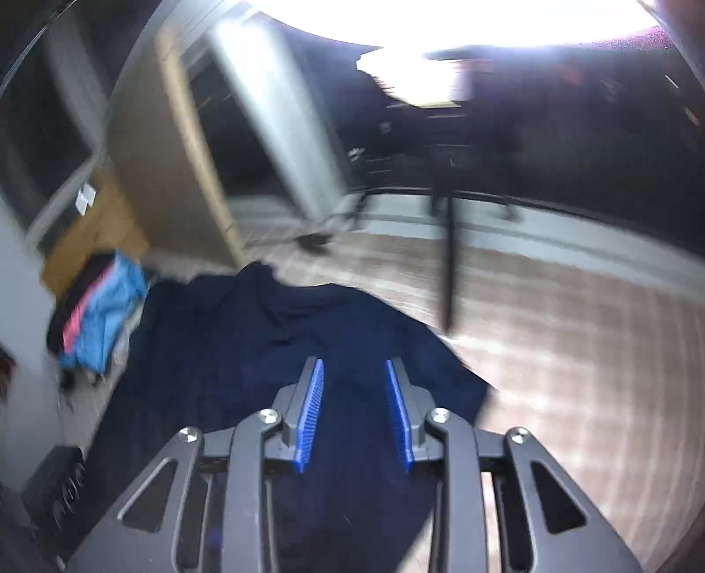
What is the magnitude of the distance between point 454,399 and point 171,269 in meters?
0.561

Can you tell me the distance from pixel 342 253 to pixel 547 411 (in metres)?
0.304

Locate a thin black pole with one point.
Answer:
(449, 264)

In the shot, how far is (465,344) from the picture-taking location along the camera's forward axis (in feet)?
0.748

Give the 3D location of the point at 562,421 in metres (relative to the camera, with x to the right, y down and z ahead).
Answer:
(0.170, 0.102, 0.151)

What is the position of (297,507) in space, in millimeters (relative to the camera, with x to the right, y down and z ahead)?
(-42, 165, 160)

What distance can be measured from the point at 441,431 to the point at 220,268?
44.1 centimetres

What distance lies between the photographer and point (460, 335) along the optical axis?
0.771 ft

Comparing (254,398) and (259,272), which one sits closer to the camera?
(254,398)

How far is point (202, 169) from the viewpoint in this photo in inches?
10.84

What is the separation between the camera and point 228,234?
1.130ft

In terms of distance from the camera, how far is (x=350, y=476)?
6.52 inches

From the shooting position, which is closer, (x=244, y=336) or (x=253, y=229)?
(x=244, y=336)

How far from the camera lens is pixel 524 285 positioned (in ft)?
0.785

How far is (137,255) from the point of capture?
0.565 meters

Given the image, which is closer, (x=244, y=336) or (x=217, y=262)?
(x=244, y=336)

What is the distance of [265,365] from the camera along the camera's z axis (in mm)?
259

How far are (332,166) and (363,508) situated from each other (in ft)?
1.273
